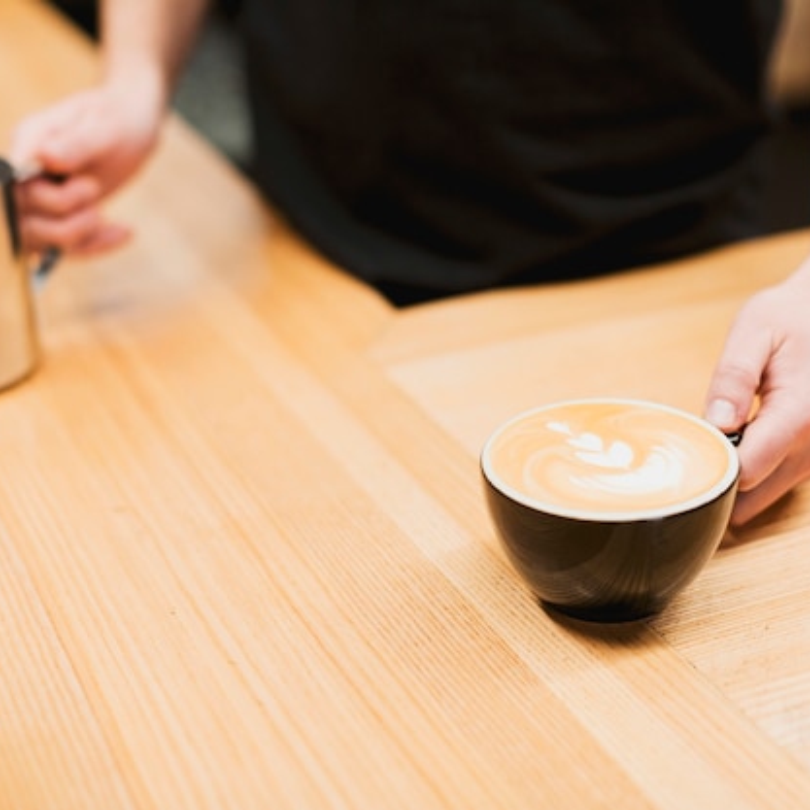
What gripper opening do I need for the coffee cup near column 608, row 502? 95 mm.
